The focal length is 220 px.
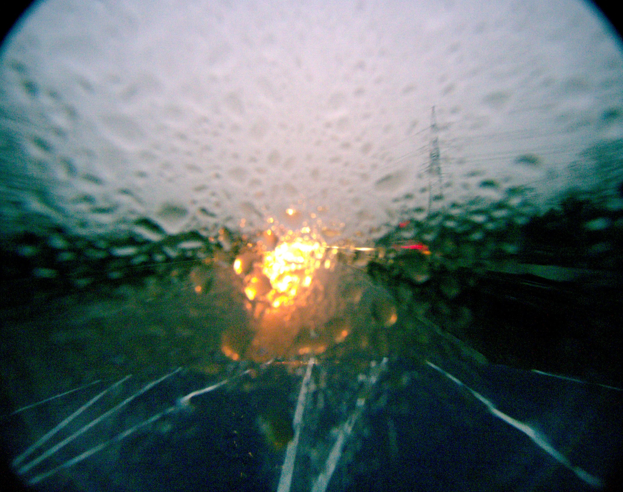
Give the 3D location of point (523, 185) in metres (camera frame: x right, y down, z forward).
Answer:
(51.68, -15.40, 53.55)

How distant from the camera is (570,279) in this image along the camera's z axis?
3414mm

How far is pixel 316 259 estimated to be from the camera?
5254 mm

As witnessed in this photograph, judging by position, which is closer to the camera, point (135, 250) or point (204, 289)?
point (204, 289)

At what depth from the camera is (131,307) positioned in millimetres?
6617

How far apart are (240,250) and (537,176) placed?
196 feet

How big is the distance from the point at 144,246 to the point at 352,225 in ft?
116

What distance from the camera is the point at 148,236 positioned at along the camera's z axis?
3235 cm

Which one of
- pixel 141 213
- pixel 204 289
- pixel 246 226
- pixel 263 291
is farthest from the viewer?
pixel 246 226

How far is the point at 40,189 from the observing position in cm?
1557

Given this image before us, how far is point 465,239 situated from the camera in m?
58.5

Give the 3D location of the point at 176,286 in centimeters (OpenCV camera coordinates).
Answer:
(-641, 179, 1033)

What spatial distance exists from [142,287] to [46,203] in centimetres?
1042

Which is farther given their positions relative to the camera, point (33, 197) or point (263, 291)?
point (33, 197)

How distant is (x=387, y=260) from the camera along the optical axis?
11.5m

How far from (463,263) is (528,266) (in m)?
1.61

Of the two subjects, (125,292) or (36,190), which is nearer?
(125,292)

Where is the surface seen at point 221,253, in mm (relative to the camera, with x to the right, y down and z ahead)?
(-17993, 991, 43020)

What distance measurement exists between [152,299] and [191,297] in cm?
128

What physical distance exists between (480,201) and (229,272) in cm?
6986

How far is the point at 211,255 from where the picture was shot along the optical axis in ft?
132

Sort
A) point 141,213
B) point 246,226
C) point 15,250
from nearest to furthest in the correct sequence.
point 15,250 < point 141,213 < point 246,226

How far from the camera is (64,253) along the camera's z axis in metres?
26.4
